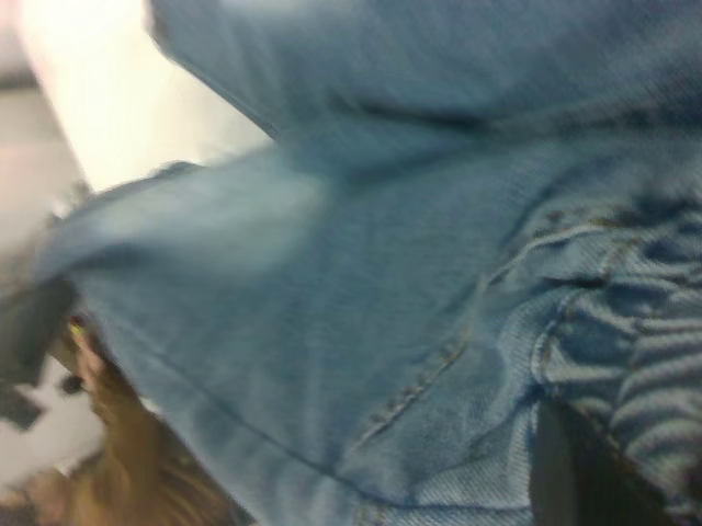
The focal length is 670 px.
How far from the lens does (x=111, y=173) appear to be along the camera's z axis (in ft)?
2.457

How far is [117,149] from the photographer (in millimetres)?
693

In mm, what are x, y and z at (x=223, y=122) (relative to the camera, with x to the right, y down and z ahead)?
(-87, -105, 477)

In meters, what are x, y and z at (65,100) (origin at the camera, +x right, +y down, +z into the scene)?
(-0.325, -0.196, 0.782)

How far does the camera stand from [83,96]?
0.720m

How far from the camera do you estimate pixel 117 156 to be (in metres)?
0.701

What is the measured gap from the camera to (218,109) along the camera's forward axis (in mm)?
474

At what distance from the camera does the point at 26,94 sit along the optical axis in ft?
3.254

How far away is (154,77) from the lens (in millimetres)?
545

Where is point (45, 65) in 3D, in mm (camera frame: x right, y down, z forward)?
(-353, -241, 794)

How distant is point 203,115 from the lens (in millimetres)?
498

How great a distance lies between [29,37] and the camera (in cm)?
80.6
